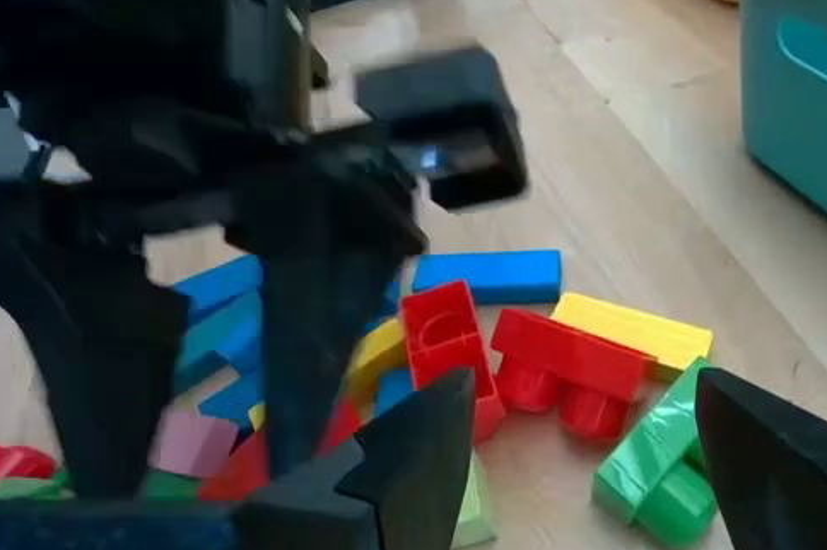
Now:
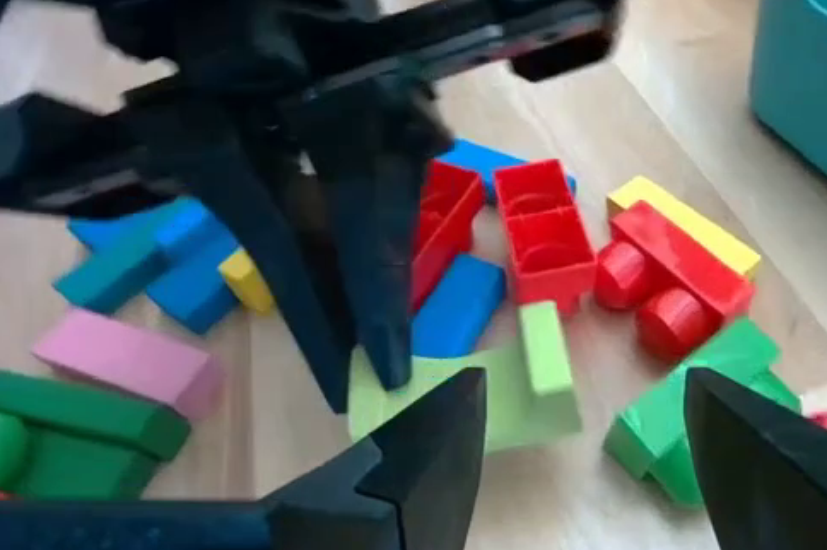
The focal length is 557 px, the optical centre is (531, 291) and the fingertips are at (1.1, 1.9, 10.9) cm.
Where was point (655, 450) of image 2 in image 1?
[633, 500]
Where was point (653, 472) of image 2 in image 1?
[640, 517]
